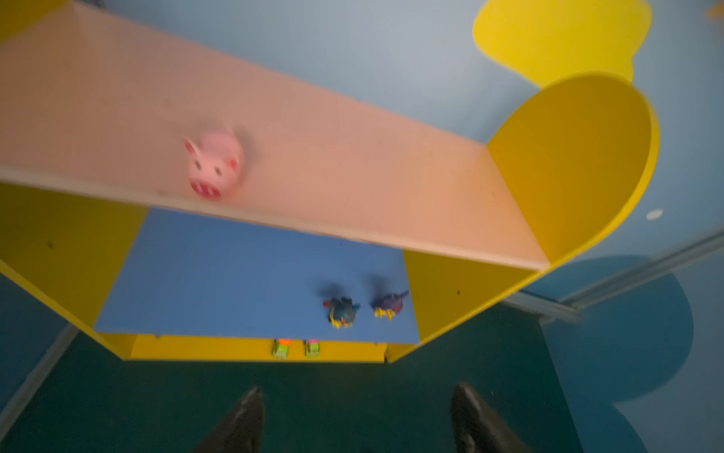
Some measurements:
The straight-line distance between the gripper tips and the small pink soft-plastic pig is 0.149 meters.
